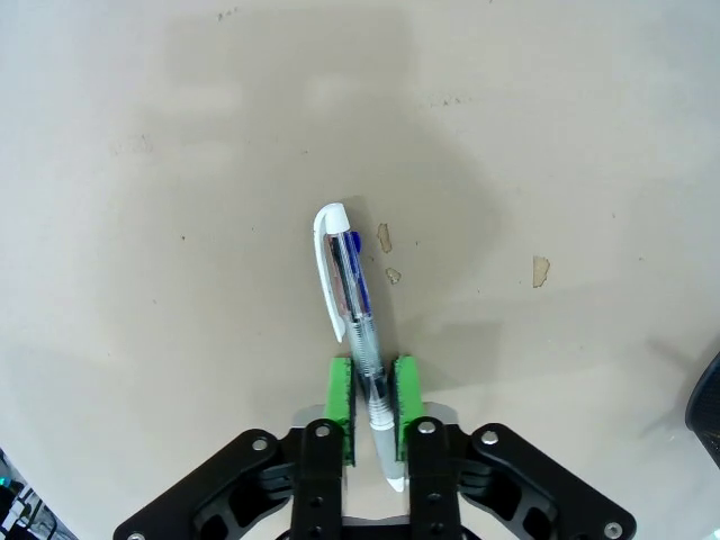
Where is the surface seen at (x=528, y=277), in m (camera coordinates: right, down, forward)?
(0.061, 0.000, 0.138)

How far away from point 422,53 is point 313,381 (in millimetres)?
125

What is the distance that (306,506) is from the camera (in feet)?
0.25

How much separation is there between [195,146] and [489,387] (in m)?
0.14

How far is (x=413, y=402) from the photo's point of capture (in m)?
0.12

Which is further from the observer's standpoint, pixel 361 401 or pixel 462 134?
pixel 361 401

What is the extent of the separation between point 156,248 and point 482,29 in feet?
0.43

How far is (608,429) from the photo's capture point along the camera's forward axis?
0.17 meters

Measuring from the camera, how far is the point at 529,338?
14.9 cm

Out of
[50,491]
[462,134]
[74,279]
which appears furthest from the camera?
[50,491]

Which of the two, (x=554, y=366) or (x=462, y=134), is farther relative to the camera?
(x=554, y=366)

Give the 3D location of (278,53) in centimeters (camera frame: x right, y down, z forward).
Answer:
(-2.5, -6.8, 11.0)

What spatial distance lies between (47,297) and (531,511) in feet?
0.65

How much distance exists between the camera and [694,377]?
160 millimetres

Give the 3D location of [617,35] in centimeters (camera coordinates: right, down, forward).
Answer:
(8.8, -8.2, 10.1)

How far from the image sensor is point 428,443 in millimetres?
95

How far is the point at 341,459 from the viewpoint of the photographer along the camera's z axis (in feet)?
0.30

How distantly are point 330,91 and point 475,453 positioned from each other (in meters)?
0.11

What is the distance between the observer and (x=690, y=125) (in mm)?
112

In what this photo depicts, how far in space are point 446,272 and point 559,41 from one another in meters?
0.09

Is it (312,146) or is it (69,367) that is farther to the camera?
(69,367)

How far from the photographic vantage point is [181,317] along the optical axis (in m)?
0.15

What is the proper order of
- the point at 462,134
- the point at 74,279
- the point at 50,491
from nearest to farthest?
1. the point at 462,134
2. the point at 74,279
3. the point at 50,491
